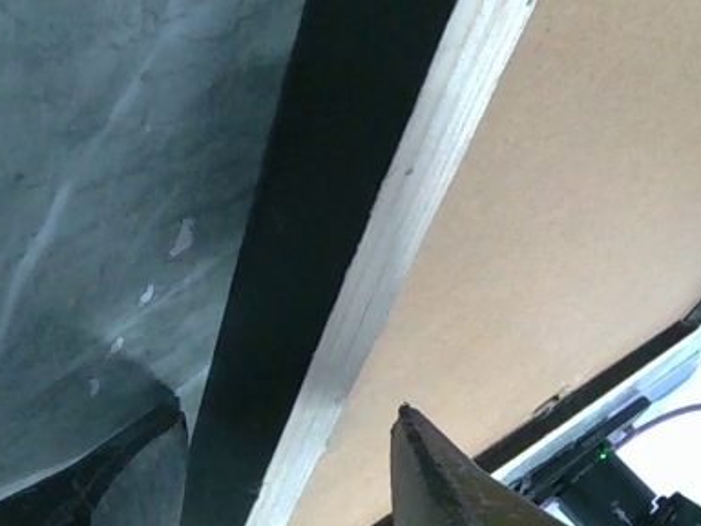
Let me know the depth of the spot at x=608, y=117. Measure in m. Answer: It's roughly 0.160 m from the lens.
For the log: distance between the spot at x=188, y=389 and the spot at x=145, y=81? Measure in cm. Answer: Roughly 7.2 cm.
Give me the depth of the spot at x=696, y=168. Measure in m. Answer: 0.229 m or so.
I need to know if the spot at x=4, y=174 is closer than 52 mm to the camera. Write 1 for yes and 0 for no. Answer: 0
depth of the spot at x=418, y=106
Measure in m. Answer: 0.092 m, roughly.
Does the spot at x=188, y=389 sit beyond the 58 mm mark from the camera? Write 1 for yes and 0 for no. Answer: 1
